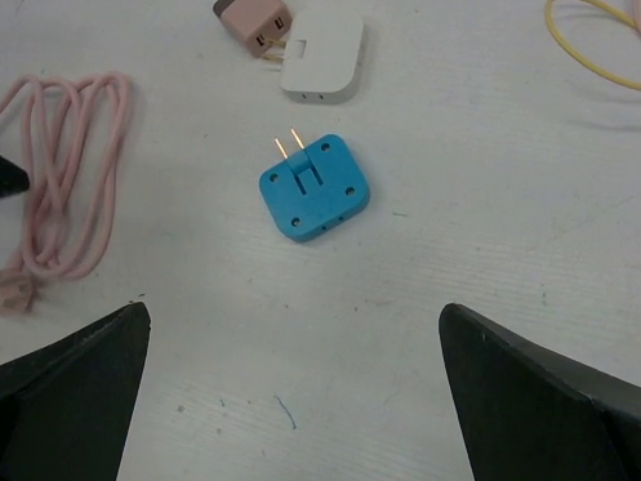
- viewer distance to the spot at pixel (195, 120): 38.5 centimetres
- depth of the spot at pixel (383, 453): 29.5 centimetres
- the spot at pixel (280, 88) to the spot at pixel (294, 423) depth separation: 5.9 centimetres
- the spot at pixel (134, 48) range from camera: 41.9 centimetres
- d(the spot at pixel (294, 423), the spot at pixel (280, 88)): 23.3 centimetres
